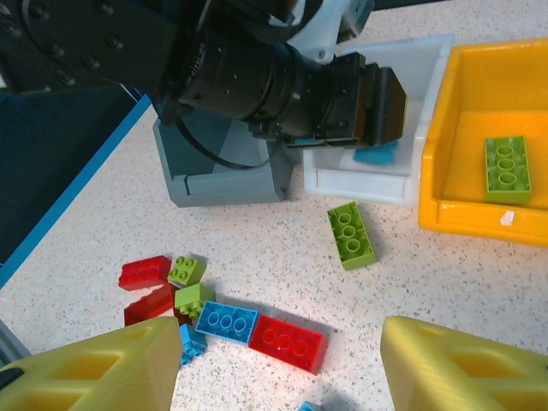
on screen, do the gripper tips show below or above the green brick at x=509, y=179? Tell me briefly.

The gripper tips appear below the green brick at x=509, y=179 in the picture.

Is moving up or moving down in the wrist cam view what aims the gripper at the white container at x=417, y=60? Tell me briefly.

Up, in its own frame.

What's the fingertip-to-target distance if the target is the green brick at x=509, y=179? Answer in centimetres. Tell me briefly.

29.3 centimeters in a straight line.

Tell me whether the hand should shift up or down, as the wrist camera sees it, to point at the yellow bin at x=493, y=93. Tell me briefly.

The answer is up.

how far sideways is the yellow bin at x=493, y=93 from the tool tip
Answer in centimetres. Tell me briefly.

Estimate: 22.0 centimeters to the right.

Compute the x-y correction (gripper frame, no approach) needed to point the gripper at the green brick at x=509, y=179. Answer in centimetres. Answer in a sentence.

Move the gripper 20.4 centimeters to the right and 3.4 centimeters down.

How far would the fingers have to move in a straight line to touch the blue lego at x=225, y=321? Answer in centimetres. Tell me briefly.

About 25.6 centimeters straight-line.

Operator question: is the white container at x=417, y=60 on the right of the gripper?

Yes.

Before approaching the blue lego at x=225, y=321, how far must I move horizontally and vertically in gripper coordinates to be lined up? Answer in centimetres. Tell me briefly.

Go 5.2 centimeters to the left and 17.5 centimeters down.

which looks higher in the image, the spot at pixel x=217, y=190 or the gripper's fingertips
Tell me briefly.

The spot at pixel x=217, y=190 is higher in the image.

